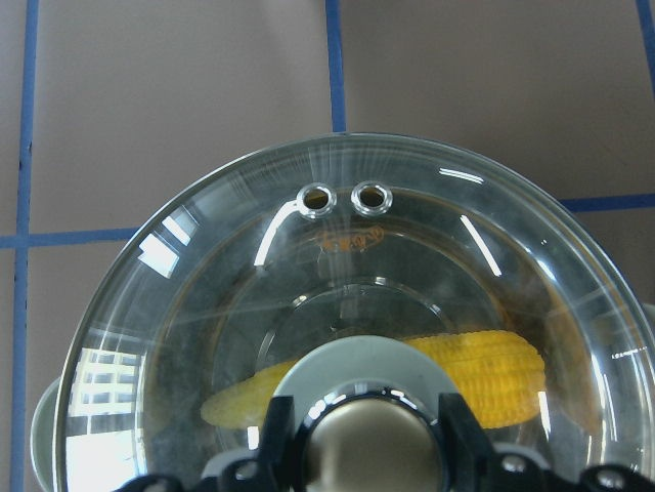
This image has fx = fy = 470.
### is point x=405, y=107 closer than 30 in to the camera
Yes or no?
Yes

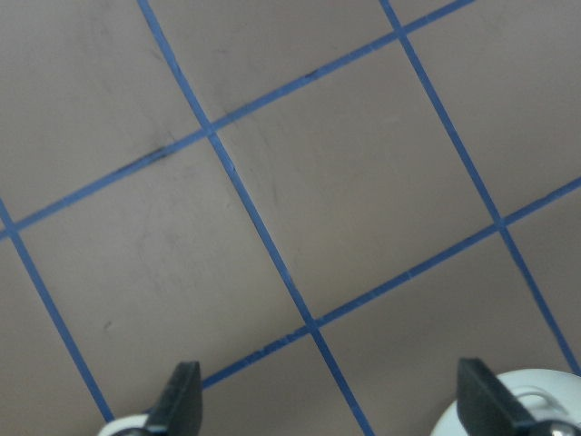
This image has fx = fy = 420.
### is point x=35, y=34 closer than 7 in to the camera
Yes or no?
No

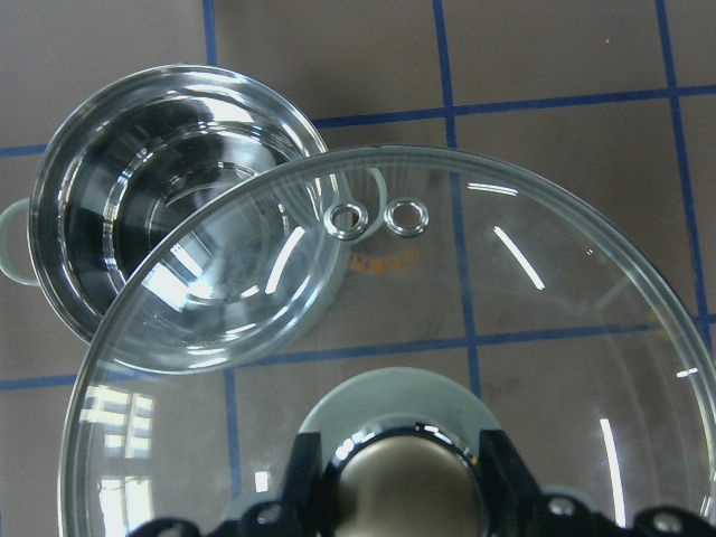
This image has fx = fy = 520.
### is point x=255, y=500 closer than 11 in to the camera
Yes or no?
Yes

